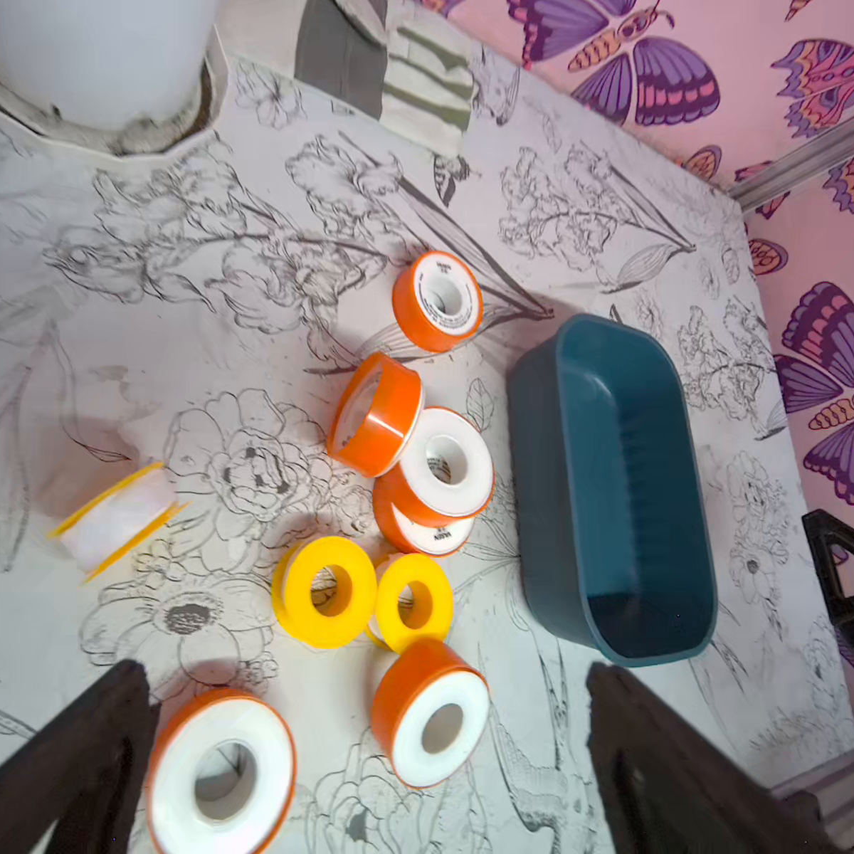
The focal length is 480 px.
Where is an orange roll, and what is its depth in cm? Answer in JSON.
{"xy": [435, 297], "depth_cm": 38.0}
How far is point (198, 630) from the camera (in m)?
0.262
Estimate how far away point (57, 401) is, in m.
0.254
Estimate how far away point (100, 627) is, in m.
0.242
